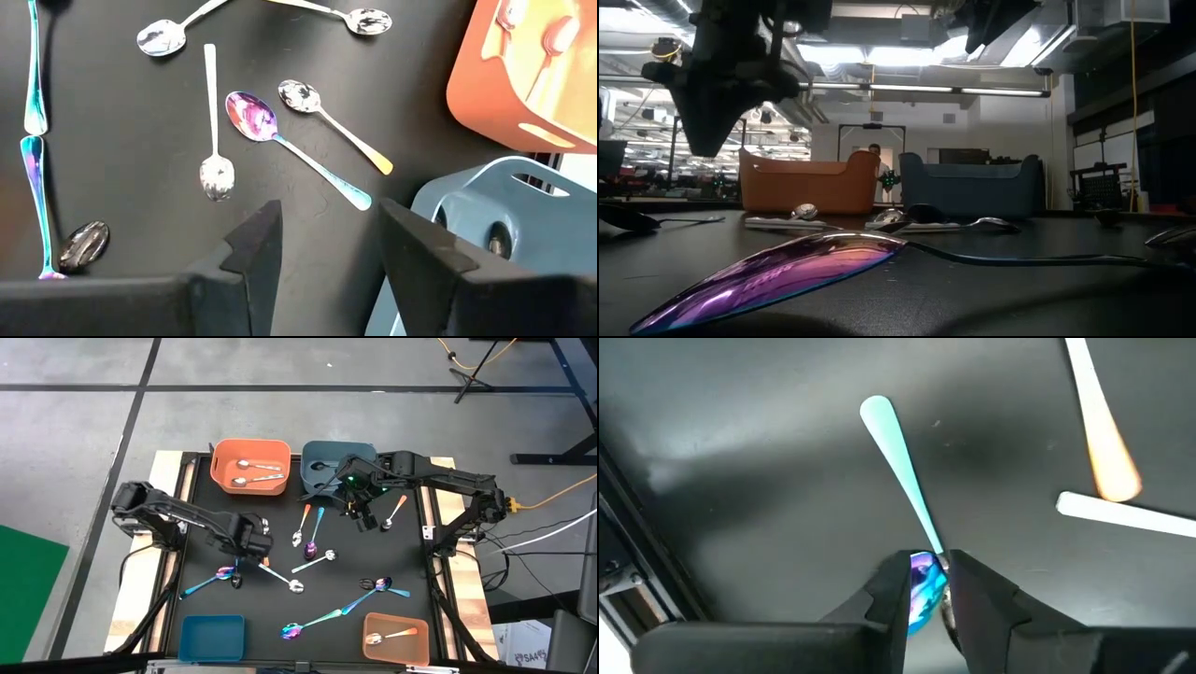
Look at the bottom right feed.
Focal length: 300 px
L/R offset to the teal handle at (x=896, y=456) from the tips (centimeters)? 1.2 centimeters left
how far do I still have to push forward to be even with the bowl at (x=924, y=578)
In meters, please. 0.067 meters
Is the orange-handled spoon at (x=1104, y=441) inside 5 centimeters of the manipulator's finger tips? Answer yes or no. no
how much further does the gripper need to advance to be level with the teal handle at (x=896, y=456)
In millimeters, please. 74 millimeters
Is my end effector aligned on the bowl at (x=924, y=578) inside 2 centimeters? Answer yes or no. no
